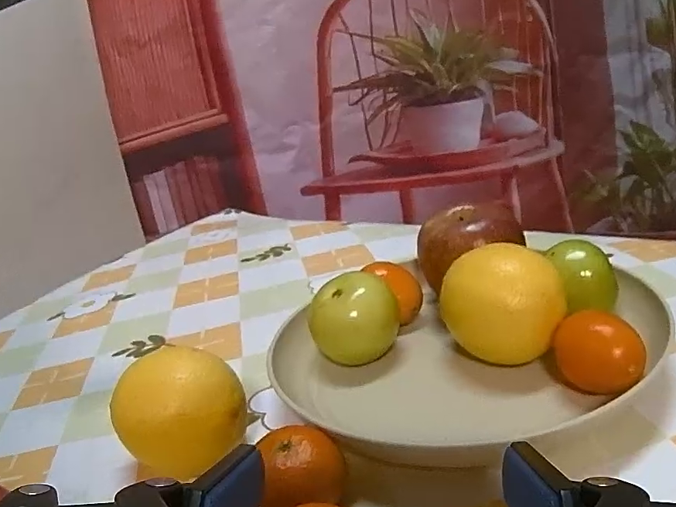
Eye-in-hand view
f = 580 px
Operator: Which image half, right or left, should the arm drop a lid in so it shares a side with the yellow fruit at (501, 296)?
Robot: right
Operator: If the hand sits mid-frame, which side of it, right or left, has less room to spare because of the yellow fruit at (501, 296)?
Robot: right
